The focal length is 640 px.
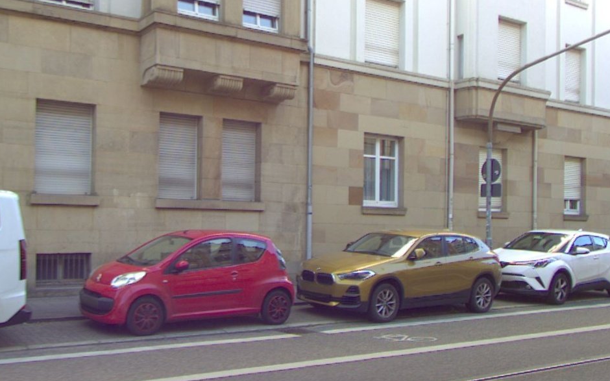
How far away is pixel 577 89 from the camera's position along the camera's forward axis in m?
23.2

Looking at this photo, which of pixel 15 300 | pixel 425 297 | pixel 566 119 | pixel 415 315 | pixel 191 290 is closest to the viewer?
pixel 15 300

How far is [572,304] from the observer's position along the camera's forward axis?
1347cm

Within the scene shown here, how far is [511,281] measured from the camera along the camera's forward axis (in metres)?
14.6

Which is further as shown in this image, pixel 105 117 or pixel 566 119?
pixel 566 119

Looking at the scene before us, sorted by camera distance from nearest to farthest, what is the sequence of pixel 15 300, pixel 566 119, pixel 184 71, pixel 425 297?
1. pixel 15 300
2. pixel 425 297
3. pixel 184 71
4. pixel 566 119

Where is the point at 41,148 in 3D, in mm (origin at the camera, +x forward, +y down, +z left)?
(11769, -798, 5087)

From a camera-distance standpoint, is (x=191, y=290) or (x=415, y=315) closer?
(x=191, y=290)

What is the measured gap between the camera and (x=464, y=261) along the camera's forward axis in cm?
1276

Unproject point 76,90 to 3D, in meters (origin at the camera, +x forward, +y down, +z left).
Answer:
(12.00, -1.88, 4.43)

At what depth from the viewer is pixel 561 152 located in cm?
2268

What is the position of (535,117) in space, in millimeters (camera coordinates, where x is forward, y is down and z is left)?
(20422, -2059, -6737)

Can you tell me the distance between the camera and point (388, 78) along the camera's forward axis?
17399mm

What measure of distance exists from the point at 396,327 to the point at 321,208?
6305 millimetres

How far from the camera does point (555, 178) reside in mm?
22055

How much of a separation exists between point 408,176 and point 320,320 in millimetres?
8141

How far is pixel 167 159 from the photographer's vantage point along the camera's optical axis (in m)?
13.5

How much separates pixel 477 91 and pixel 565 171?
5964mm

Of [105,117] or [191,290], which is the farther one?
[105,117]

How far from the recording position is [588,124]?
2337cm

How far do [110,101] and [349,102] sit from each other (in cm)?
643

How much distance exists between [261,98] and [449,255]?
5414 mm

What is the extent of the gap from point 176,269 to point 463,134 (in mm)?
12159
